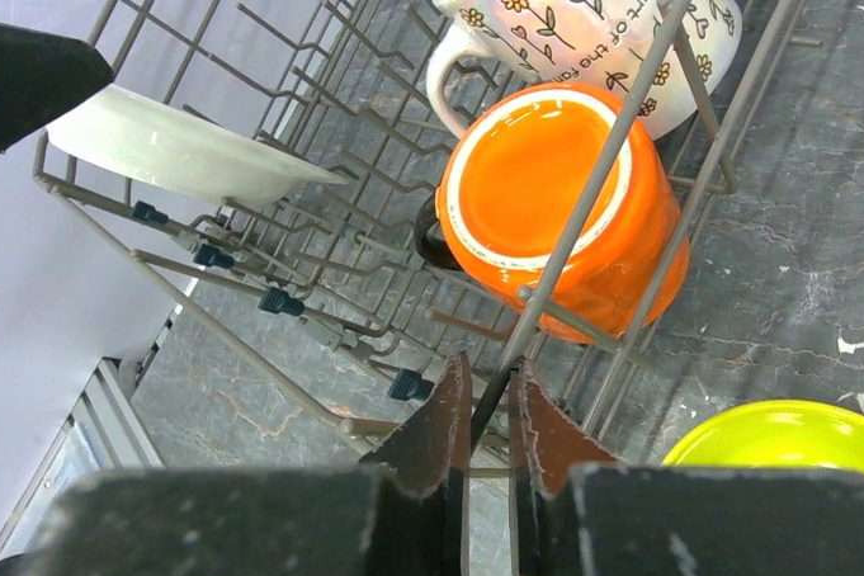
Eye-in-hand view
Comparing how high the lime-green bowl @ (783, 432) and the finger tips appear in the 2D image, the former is lower.
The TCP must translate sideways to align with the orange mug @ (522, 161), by 1.0 cm right.
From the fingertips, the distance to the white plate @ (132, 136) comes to 23.8 cm.
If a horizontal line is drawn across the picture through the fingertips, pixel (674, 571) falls below it.
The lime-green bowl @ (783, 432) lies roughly 14.3 cm from the fingertips.
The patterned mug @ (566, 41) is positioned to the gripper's right.
